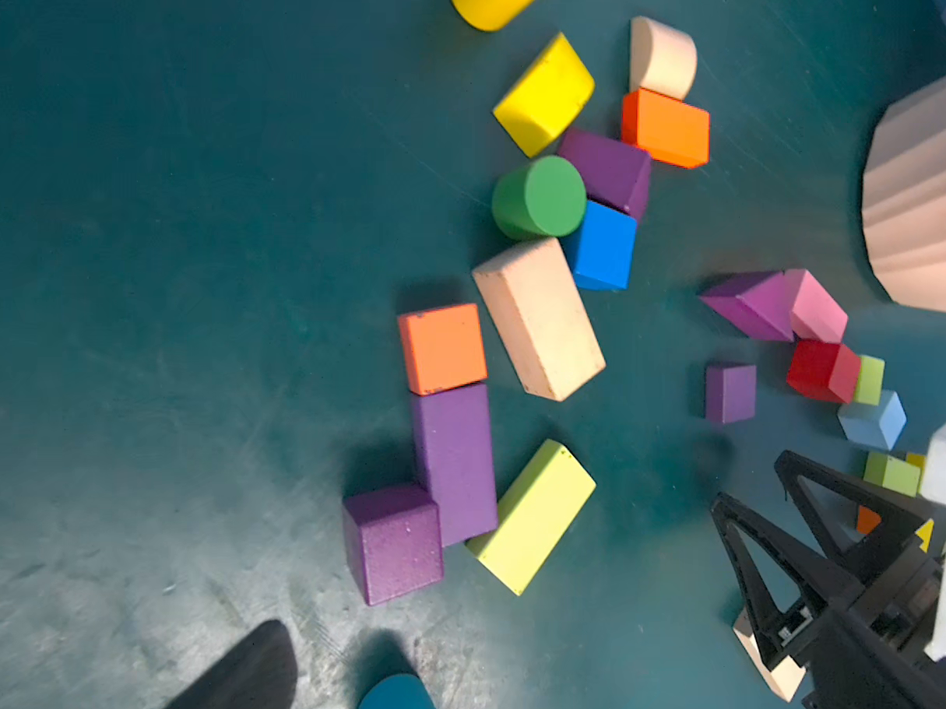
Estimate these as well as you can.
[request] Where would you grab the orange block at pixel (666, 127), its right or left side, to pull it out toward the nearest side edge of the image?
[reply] Right.
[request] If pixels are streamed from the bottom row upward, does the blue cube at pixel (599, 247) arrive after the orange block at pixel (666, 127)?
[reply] No.
